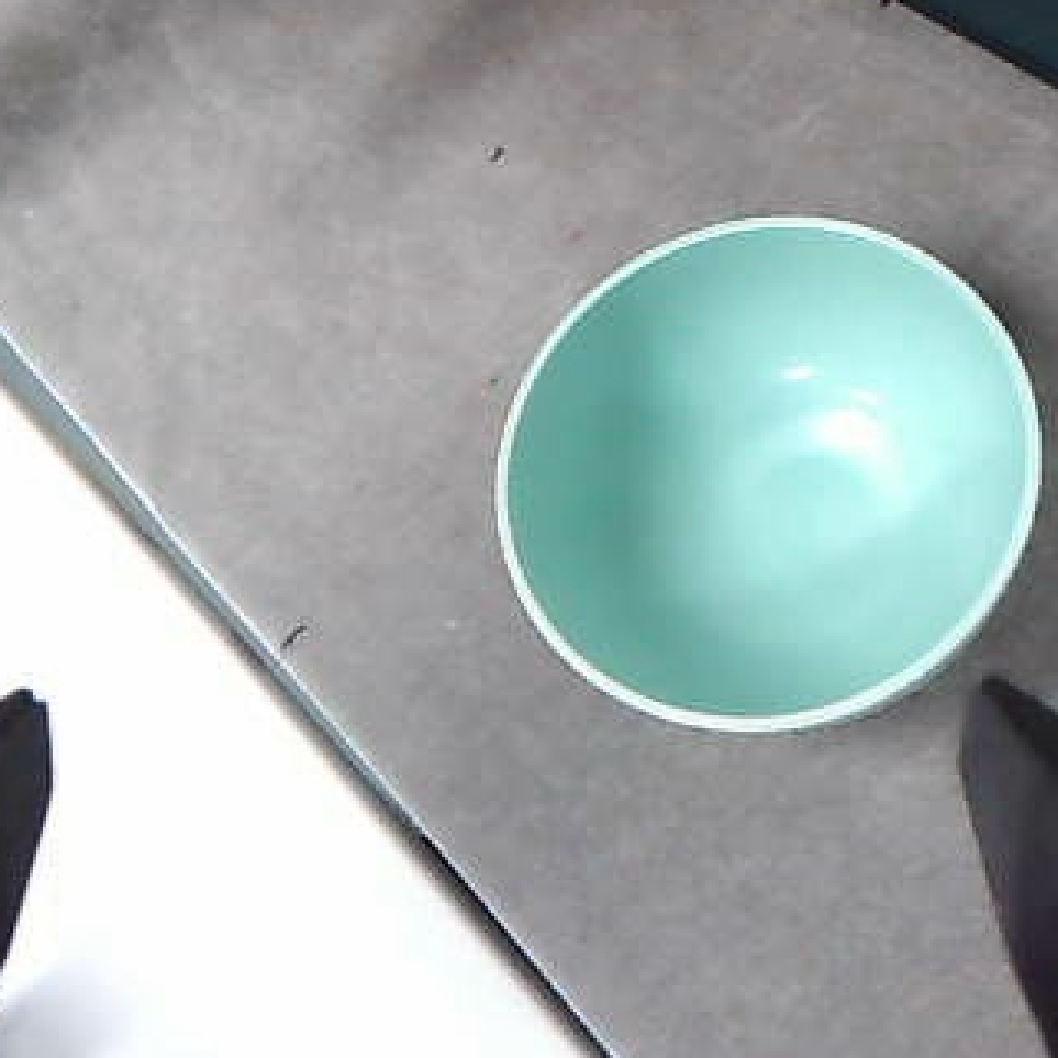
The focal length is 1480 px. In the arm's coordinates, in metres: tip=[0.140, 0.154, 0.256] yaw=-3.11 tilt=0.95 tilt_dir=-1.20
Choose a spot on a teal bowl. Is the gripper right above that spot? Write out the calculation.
Teal bowl: at (769, 459)
Going straight down, the gripper lands at: (970, 1023)
Error right in the picture ≈ -0.029 m
Error up in the picture ≈ 0.130 m
Picture right, in the arm's axes = (cos(yaw), sin(yaw)) = (cos(-3.11), sin(-3.11)) = (-1.000, -0.032)
Picture up, in the arm's axes = (-sin(yaw), cos(yaw)) = (0.032, -1.000)
Move = error right × picture right + error up × picture up = -0.029 × (-1.000, -0.032) + 0.130 × (0.032, -1.000) = (0.033, -0.129) m
Goal = tip + move = (0.140, 0.154) + (0.033, -0.129) = (0.173, 0.025) m
Distance to move = √(0.033² + (-0.129)²) = 0.133 m
Lined up (within 0.02 m)? 0.133 ≥ 0.02, so no
